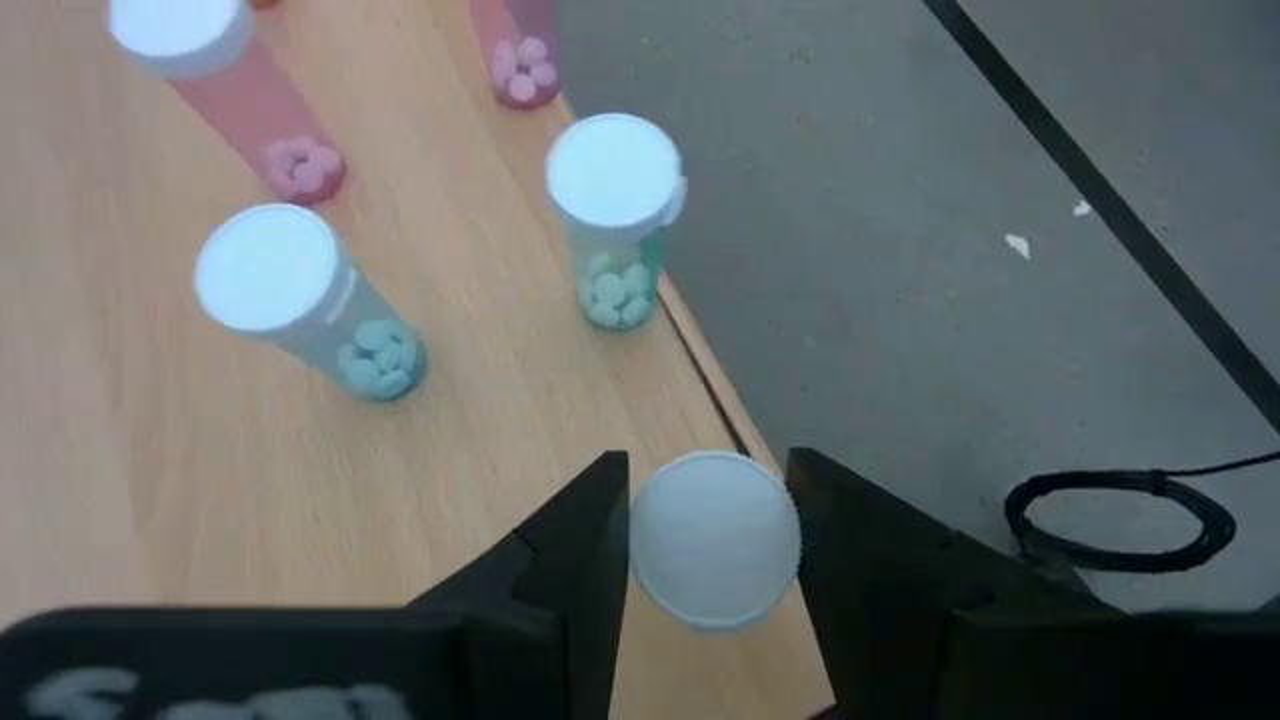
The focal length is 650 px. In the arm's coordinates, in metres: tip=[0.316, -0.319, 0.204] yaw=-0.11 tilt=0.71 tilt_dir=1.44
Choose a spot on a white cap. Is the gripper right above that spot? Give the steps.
White cap: pixel (713, 539)
Going straight down, the gripper lands at: (705, 473)
Error right in the image ≈ -0.001 m
Error up in the image ≈ -0.012 m
Image right, in the arm's axes = (cos(yaw), sin(yaw)) = (cos(-0.11), sin(-0.11)) = (0.994, -0.110)
Image up, in the arm's axes = (-sin(yaw), cos(yaw)) = (0.110, 0.994)
Move = error right · image right + error up · image up = -0.001 · (0.994, -0.110) + (-0.012) · (0.110, 0.994) = (-0.002, -0.012) m
Target = tip + move = (0.316, -0.319) + (-0.002, -0.012) = (0.314, -0.331) m
Distance to move = √((-0.002)² + (-0.012)²) = 0.012 m
Lined up (within 0.02 m)? 0.012 < 0.02, so yes
